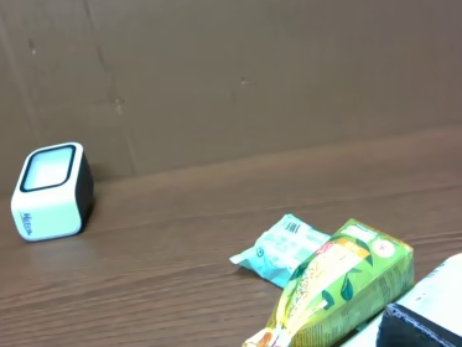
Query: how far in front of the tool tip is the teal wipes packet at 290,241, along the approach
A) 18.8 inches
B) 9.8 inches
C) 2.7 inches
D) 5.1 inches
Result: B
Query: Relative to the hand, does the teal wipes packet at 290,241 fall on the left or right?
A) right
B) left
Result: A
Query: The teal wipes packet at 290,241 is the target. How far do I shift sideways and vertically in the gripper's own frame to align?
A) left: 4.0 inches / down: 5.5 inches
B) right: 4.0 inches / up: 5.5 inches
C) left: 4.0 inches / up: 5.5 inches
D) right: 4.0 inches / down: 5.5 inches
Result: D
